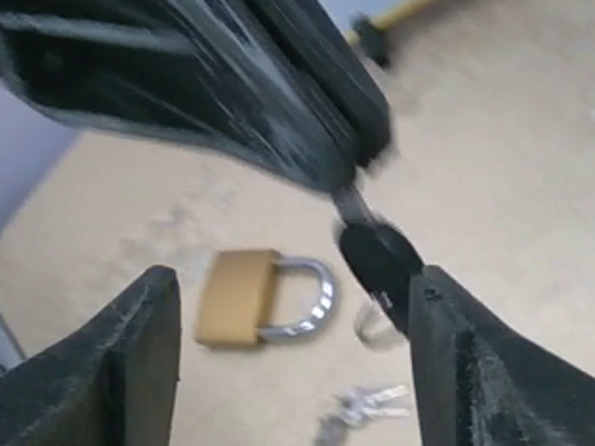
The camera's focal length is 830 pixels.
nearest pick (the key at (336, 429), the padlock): the key
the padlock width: 6.1 centimetres
